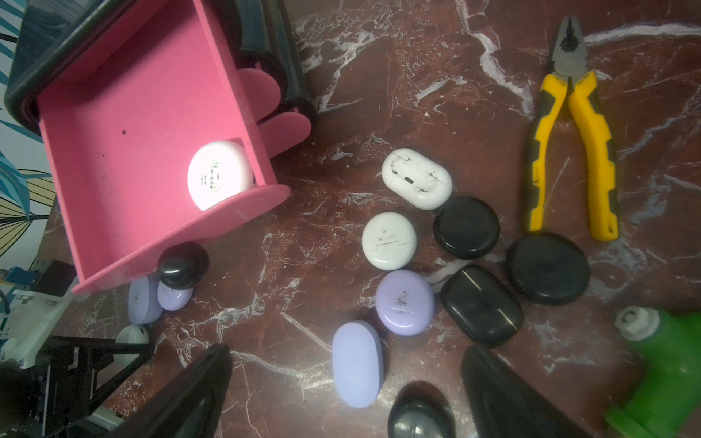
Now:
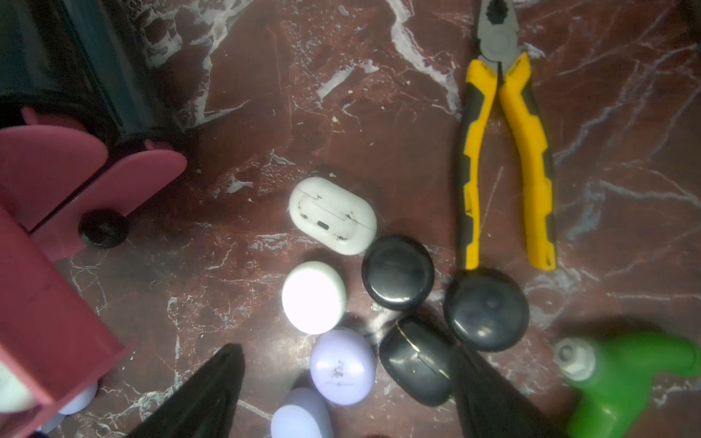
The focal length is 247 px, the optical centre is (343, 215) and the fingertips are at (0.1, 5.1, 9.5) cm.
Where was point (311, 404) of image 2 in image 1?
[371, 327]
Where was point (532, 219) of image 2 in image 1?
[595, 194]
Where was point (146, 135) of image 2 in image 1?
[294, 103]
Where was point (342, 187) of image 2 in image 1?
[427, 158]
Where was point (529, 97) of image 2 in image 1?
[595, 101]
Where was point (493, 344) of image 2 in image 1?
[552, 297]
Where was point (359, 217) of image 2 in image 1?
[439, 176]
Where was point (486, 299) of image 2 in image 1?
[547, 255]
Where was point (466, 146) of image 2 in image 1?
[536, 134]
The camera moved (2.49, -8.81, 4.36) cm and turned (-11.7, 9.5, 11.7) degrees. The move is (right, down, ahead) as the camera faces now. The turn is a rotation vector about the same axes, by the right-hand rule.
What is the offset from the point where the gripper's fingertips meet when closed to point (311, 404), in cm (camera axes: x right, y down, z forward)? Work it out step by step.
Same point in image 1: (371, 327)
Lens distortion: small
With the camera's turn undone = (371, 327) rotated by (11.7, -9.5, -11.7) degrees = (345, 267)
Shift in y = 267 - 404 = -137 px
Pixels from centre = 267 - 215 = 52 px
Depth = (focal length * move down - pixels from centre * move ahead) / shift = (247 * (-8.81) - 52 * 4.36) / (-137) = (-2176.07 - 226.72) / (-137) = -2402.79 / (-137) = 17.5 cm
Right of the camera: about -2.3 cm
Down from the camera: about 12.5 cm
Offset = (right, down, depth) - fingertips = (-2.3, 12.5, 17.5) - (0.1, 5.1, 9.5) = (-2.4, 7.4, 8.0) cm
Would closing now pinch that exact spot? no
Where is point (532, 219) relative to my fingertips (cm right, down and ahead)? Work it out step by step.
Same point in image 1: (595, 194)
Lens distortion: small
With the camera's turn undone = (595, 194) rotated by (11.7, -9.5, -11.7) degrees = (521, 105)
Shift in y = 105 - 219 = -114 px
Pixels from centre = 105 - 215 = -110 px
Depth = (focal length * move down - pixels from centre * move ahead) / shift = (247 * (-8.81) - (-110) * 4.36) / (-114) = (-2176.07 - (-479.6)) / (-114) = -1696.47 / (-114) = 14.9 cm
Right of the camera = (x - centre x) * depth / focal length = (532 - 343) * 14.9 / 247 = 11.4 cm
Down from the camera = (y - centre y) * depth / focal length = (219 - 215) * 14.9 / 247 = 0.2 cm
Offset = (right, down, depth) - fingertips = (11.4, 0.2, 14.9) - (0.1, 5.1, 9.5) = (11.3, -4.9, 5.4) cm
Would closing now pinch that exact spot? no
